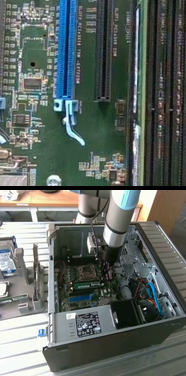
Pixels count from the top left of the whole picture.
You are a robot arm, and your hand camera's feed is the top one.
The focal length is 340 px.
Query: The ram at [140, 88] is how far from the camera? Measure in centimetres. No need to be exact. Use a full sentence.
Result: The distance between the lens and the ram at [140, 88] is 17 centimetres.
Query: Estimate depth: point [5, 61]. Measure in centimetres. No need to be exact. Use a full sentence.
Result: The estimated depth of point [5, 61] from the camera is 19 centimetres.
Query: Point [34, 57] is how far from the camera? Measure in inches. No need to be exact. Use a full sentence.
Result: The distance from the camera to point [34, 57] is 8 inches.
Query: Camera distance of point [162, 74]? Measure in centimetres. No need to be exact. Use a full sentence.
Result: In this image, the depth of point [162, 74] is roughly 19 centimetres.
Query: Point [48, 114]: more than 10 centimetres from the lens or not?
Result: Yep
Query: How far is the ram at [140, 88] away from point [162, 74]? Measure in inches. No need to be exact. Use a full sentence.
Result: Between the ram at [140, 88] and point [162, 74], the distance is 1 inch.
